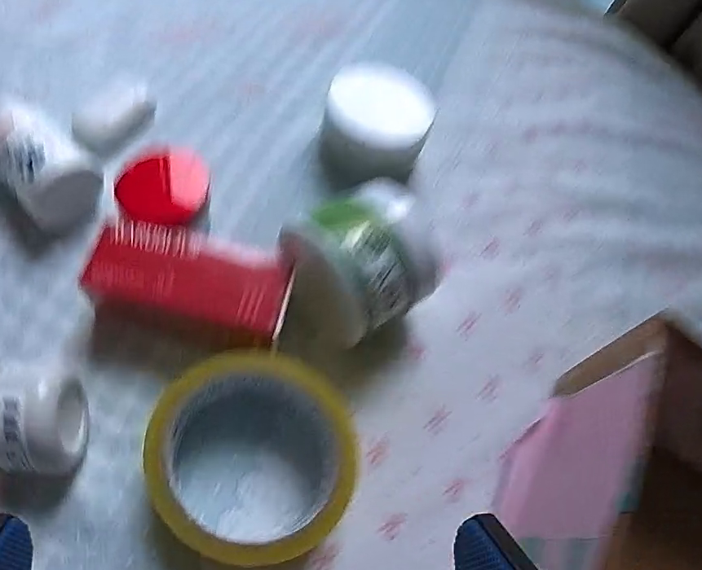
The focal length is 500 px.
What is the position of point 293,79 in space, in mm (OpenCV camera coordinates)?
(-36, -157, 355)

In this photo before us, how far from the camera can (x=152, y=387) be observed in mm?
239

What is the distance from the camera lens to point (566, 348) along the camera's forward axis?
296 millimetres

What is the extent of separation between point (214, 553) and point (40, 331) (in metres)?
0.158

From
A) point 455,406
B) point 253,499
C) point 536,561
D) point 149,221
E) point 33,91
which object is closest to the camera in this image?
point 536,561

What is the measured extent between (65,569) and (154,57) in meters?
0.363

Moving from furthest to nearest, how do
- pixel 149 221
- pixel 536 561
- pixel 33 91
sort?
pixel 33 91
pixel 149 221
pixel 536 561

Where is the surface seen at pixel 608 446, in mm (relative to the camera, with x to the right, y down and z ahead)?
(112, 60, 183)

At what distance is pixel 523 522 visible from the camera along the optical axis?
0.215 metres

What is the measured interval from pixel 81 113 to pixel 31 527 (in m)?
0.267

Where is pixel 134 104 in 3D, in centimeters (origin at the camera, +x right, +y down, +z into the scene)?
(-14.0, -13.0, 30.7)

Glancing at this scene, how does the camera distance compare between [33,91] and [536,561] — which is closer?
[536,561]

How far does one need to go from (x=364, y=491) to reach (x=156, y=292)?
143mm

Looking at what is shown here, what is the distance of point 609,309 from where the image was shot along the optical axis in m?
0.315

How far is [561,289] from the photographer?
314 mm

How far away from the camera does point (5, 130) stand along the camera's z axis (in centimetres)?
25.5

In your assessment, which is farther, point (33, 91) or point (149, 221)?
point (33, 91)

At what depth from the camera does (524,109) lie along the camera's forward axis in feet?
1.276

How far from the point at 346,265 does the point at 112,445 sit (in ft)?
0.481

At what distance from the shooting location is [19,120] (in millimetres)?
259

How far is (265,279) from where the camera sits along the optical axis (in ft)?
0.775

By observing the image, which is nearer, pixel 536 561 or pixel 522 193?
pixel 536 561

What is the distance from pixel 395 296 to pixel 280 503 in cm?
11.5
